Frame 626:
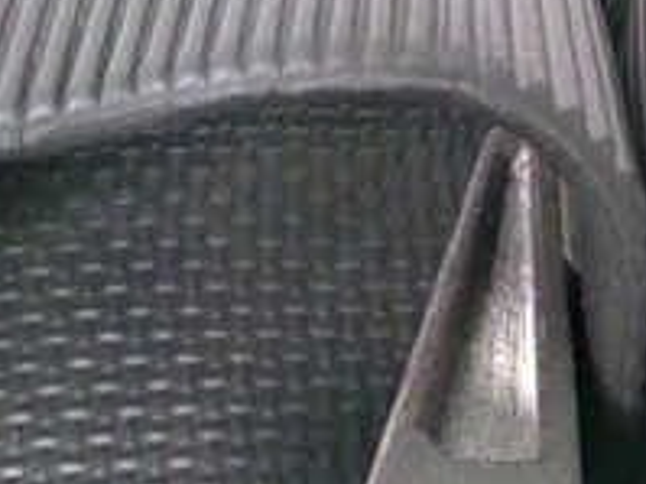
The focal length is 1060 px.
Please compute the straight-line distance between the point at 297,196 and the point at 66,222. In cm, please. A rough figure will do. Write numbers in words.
Three centimetres.

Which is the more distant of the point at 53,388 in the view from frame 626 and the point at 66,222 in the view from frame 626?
The point at 66,222 in the view from frame 626.

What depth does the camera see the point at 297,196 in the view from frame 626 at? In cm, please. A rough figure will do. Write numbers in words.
Seventeen centimetres.

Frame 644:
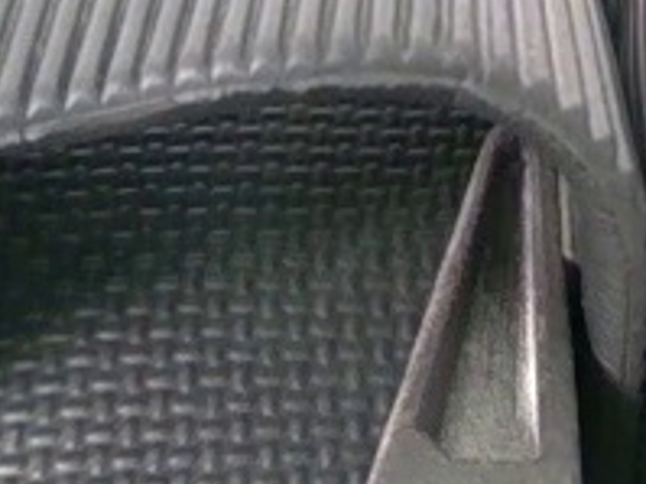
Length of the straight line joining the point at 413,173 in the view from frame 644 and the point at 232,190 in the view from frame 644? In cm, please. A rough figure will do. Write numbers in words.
Two centimetres.

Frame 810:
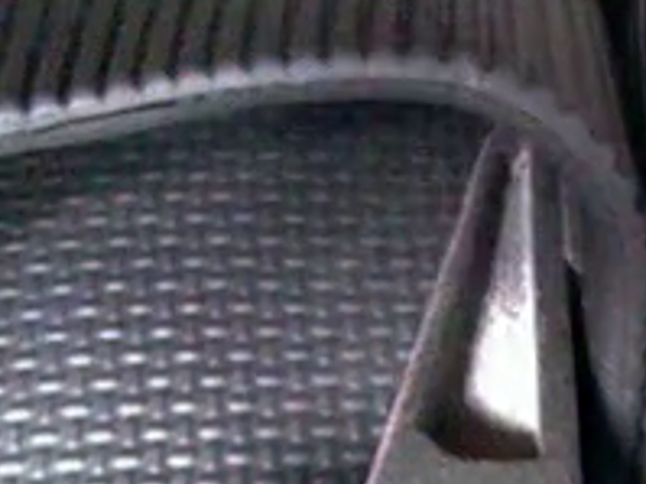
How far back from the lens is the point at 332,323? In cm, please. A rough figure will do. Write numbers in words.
Sixteen centimetres.

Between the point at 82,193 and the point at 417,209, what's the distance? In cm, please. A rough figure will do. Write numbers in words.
Five centimetres.

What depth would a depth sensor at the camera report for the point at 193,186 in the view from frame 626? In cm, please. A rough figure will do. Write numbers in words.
Eighteen centimetres.

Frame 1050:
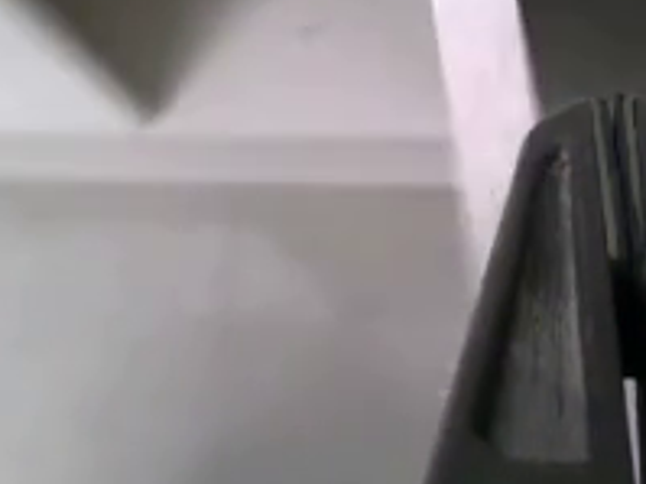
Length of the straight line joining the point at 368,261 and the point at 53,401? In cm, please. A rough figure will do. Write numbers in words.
Thirty-two centimetres.

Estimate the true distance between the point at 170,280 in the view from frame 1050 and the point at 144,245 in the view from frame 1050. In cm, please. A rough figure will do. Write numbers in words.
Five centimetres.

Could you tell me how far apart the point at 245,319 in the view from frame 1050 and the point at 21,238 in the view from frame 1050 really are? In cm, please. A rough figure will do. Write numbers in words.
Twenty-four centimetres.

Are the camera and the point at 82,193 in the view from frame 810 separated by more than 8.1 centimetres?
Yes.

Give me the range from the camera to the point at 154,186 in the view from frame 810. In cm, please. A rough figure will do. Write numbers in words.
Eighteen centimetres.

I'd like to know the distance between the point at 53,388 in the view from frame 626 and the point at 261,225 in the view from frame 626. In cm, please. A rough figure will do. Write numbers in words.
Five centimetres.

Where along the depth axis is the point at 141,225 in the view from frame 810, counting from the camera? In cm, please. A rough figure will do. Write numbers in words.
Eighteen centimetres.

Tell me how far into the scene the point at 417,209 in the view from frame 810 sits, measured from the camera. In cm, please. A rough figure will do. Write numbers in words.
Sixteen centimetres.

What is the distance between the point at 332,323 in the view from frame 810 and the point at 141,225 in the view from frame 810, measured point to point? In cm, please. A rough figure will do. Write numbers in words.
Four centimetres.

